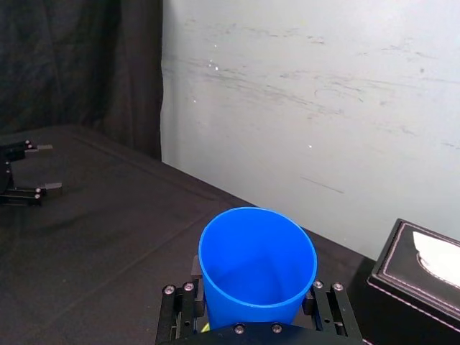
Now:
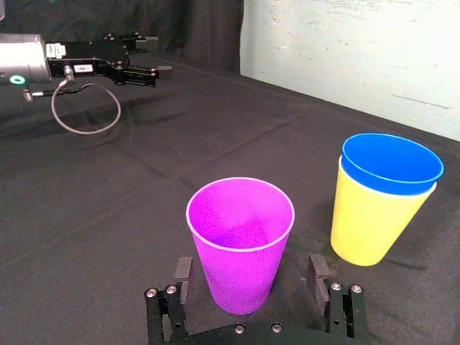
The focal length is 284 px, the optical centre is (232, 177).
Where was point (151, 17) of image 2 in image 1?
[66, 92]
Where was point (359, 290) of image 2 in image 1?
on the gripper
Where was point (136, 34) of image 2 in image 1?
[27, 143]
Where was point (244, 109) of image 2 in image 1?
[150, 209]
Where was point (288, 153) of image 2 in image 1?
[183, 272]
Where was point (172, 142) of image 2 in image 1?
[59, 263]
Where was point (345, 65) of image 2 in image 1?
[258, 145]
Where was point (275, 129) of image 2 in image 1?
[176, 237]
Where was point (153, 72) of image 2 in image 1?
[38, 193]
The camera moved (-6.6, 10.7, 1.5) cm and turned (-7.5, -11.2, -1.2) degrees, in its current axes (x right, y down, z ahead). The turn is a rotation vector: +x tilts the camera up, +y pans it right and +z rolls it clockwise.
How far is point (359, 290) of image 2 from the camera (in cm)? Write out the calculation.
Match in image 1: it moves with the camera, so can't triangulate
Estimated depth: about 14.7 cm
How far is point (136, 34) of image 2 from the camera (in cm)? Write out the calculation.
Match in image 1: (27, 143)
Lens distortion: small
Without the rotation = (27, 143) rotated by (7.5, 11.2, 1.2) degrees = (99, 107)
Parallax in y = 107 - 34 = 73 px
Pixels from centre = 107 - 177 = -70 px
Depth = (focal length * move down - pixels from centre * move ahead) / parallax = (284 * 10.7 - (-70) * 1.5) / 73 = (3038.8 - (-105)) / 73 = 3143.8 / 73 = 43.1 cm
